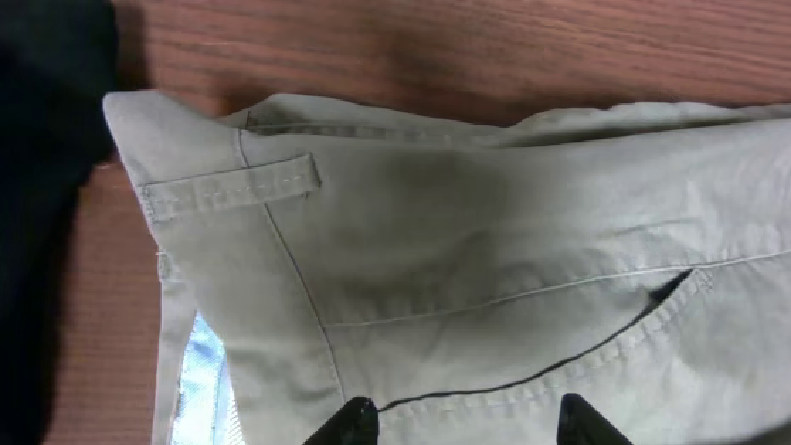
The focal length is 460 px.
Question: Robot, how far are your fingertips from the black garment at (58, 33)?
Answer: 0.191 m.

